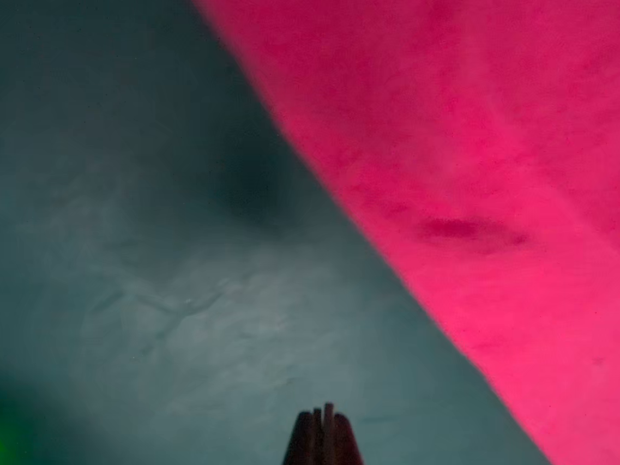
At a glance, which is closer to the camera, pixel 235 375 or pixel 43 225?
pixel 43 225

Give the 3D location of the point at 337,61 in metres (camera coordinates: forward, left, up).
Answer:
(0.116, -0.009, 0.051)

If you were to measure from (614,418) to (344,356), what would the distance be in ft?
0.601

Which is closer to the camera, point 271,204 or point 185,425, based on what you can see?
point 271,204

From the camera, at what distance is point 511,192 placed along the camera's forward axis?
13.9 cm

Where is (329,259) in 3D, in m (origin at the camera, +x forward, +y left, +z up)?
(0.139, -0.008, -0.009)

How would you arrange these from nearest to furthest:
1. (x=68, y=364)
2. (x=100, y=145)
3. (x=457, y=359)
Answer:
(x=100, y=145) → (x=68, y=364) → (x=457, y=359)

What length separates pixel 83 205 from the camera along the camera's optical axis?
0.116 meters

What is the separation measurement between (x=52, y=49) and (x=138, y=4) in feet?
0.085

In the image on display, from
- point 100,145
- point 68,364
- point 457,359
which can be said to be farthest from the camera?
point 457,359

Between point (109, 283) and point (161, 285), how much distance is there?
0.052 ft

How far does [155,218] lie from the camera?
0.399 feet

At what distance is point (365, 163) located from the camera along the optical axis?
12.8 centimetres

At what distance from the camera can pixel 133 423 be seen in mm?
146

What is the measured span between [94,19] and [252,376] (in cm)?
12.4

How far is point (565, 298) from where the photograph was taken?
0.544ft

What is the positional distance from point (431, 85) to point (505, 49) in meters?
0.029

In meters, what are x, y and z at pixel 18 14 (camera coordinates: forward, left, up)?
(0.098, 0.075, 0.053)

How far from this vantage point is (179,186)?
0.120 meters

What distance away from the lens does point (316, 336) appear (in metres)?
0.150

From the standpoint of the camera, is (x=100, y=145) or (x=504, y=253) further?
(x=504, y=253)

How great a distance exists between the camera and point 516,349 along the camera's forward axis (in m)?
0.172
